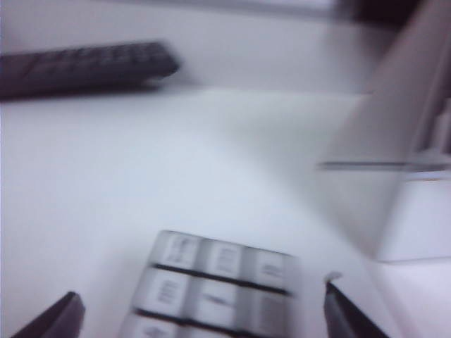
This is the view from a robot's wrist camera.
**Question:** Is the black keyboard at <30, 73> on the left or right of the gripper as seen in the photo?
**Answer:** left

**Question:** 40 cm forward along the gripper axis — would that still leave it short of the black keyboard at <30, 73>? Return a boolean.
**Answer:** false

